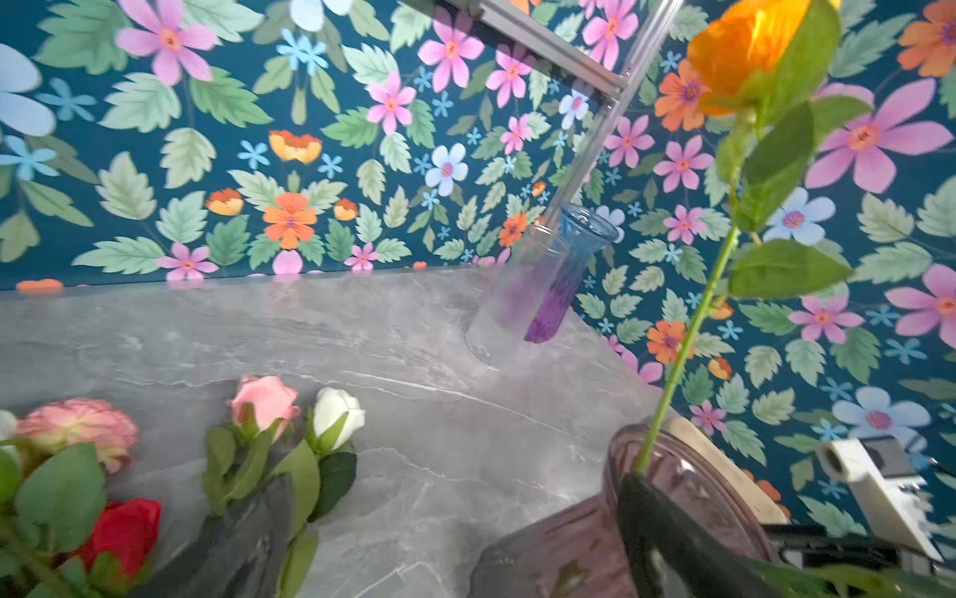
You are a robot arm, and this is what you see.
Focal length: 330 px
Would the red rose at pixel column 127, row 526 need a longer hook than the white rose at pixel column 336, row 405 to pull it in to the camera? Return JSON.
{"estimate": "no"}
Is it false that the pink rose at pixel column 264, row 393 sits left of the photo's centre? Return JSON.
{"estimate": "no"}
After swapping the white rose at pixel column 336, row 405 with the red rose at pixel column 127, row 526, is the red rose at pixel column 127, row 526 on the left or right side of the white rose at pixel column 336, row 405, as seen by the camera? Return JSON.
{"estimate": "right"}
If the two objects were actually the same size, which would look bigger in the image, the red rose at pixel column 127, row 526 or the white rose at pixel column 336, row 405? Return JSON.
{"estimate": "the red rose"}
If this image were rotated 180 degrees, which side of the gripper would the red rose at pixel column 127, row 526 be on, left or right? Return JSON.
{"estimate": "right"}
